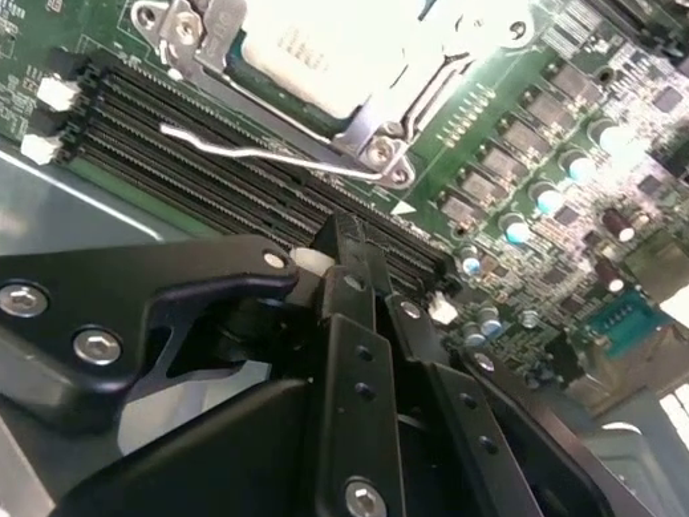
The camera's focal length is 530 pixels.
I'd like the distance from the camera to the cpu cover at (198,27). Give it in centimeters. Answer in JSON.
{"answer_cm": 15.2}
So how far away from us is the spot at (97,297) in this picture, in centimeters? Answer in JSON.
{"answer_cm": 7.5}
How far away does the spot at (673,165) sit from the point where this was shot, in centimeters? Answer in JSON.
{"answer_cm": 17.8}
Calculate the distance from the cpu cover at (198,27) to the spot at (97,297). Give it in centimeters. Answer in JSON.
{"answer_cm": 10.6}
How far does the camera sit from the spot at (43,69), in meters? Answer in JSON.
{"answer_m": 0.163}
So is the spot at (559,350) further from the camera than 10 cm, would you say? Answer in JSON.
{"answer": true}
